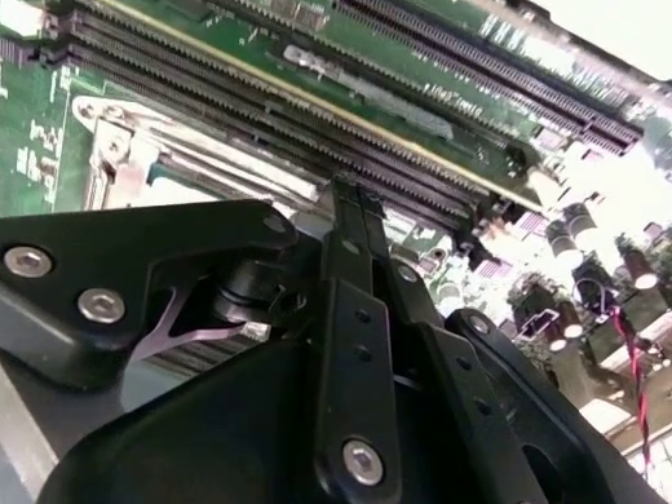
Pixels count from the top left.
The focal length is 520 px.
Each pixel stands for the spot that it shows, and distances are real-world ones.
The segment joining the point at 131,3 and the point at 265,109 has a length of 48 mm.
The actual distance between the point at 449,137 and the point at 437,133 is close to 4 mm.
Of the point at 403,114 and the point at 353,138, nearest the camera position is the point at 403,114.
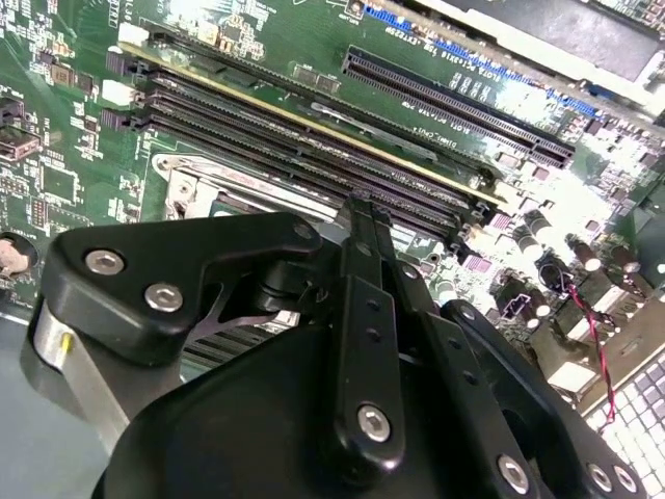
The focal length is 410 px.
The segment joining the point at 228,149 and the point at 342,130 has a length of 56 mm.
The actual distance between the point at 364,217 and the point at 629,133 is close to 105 mm.
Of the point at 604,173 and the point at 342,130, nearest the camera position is the point at 342,130.
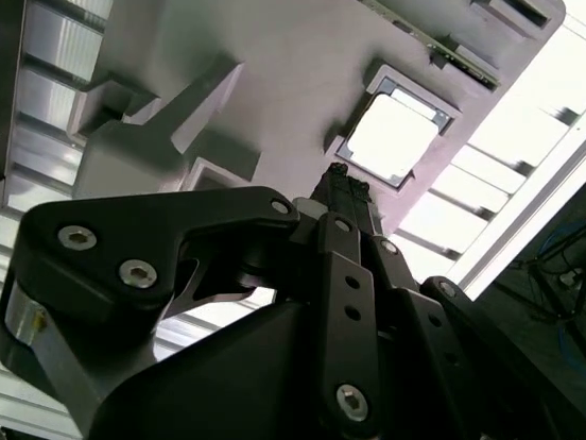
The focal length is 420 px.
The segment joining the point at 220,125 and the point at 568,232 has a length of 1272 mm.
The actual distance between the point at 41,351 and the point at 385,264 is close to 81 mm.
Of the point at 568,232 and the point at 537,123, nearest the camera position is the point at 537,123.
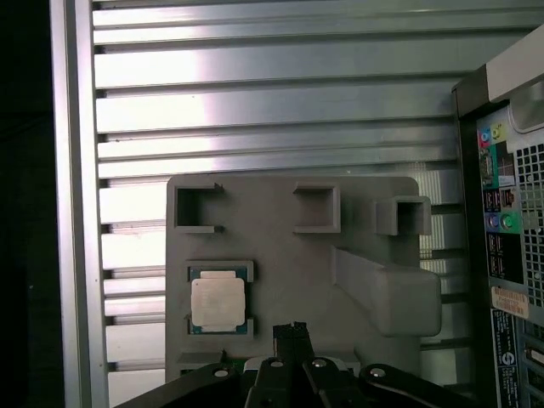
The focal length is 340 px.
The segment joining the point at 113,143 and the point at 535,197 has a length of 330 mm.
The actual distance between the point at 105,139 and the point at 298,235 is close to 190 mm.
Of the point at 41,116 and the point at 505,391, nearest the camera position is the point at 505,391.
